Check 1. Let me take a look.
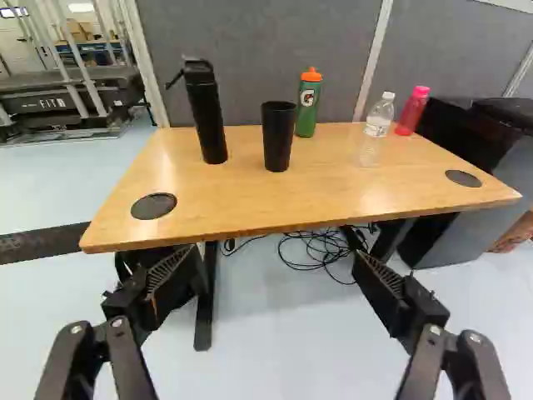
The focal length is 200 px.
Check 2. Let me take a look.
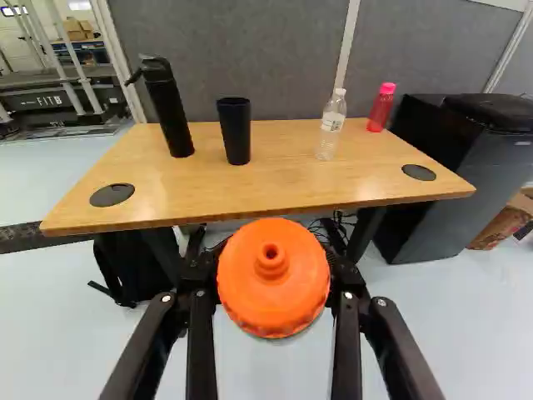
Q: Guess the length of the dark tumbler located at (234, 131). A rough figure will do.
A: Roughly 7in
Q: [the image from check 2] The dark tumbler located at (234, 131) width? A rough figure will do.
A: Roughly 3in
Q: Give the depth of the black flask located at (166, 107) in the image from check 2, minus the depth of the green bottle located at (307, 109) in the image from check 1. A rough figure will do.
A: -7in
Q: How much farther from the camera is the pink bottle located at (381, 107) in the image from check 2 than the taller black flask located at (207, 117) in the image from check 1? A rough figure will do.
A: 10in
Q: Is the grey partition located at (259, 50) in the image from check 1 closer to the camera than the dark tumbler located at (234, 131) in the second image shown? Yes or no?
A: No
